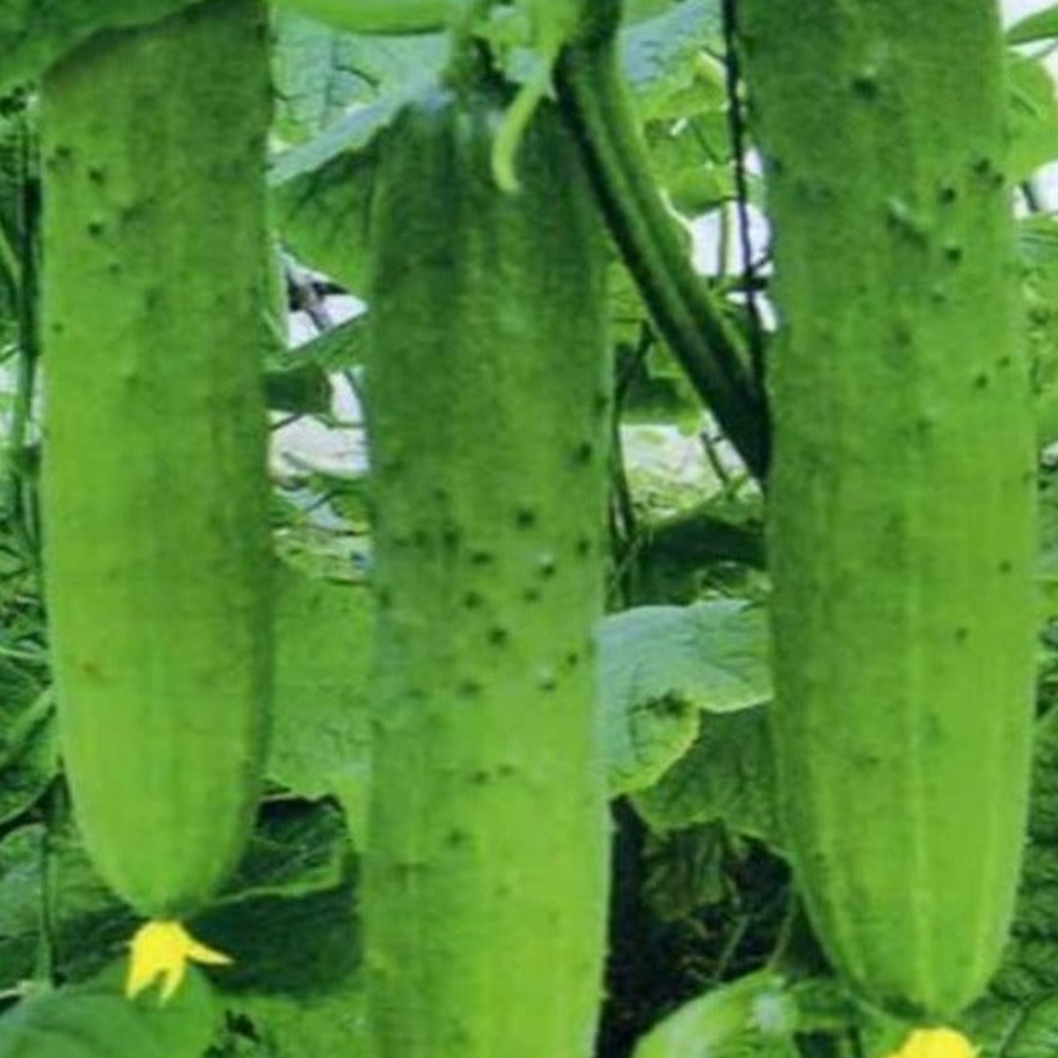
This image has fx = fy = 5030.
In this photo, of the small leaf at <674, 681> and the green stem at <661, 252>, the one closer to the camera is the green stem.
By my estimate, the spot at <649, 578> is 58.8 inches from the camera.
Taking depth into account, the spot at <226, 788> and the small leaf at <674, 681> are 11.9 inches apart.
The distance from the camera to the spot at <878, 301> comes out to 32.8 inches.
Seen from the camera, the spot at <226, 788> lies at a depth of 34.9 inches.
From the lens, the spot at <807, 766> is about 33.0 inches away.
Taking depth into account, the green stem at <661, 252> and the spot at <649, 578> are 23.7 inches apart.
